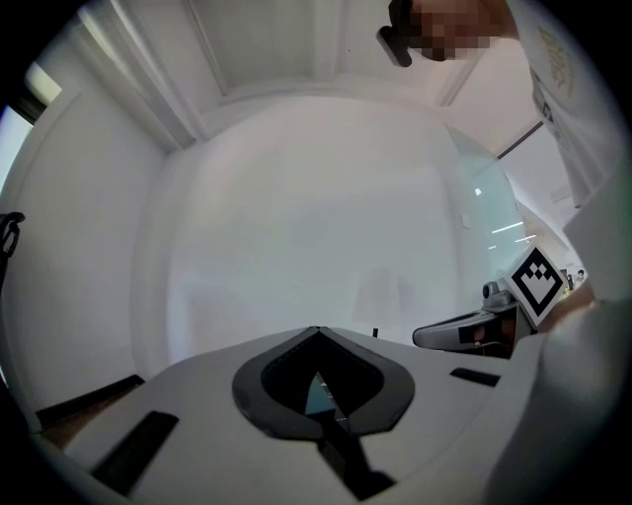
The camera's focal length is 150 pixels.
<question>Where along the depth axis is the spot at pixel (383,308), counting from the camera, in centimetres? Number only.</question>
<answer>40.4</answer>
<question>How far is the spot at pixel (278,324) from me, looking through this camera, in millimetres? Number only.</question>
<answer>627</answer>
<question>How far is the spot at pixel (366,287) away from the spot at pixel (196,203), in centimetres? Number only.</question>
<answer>101.6</answer>
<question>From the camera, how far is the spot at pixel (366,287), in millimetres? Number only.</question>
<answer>442</answer>
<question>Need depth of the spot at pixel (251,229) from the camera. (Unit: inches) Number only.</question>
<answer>27.7</answer>
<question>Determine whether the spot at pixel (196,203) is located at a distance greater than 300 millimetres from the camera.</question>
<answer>yes</answer>
